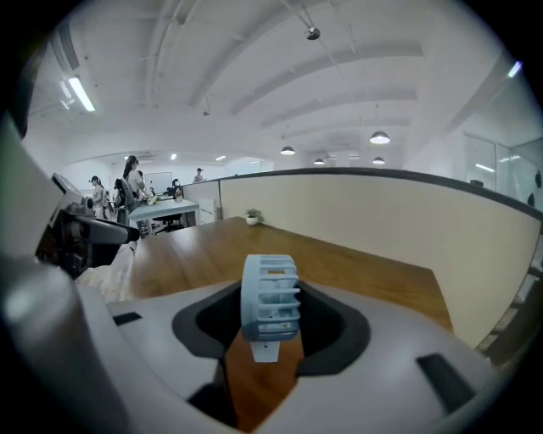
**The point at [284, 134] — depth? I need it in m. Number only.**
4.6

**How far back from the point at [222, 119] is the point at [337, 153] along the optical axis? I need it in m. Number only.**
1.4

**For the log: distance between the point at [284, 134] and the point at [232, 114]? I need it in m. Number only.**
2.1

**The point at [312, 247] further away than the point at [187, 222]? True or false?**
false

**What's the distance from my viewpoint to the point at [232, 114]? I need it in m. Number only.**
3.5

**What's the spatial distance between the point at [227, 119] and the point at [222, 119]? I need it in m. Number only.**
0.2

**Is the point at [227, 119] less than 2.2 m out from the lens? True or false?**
false

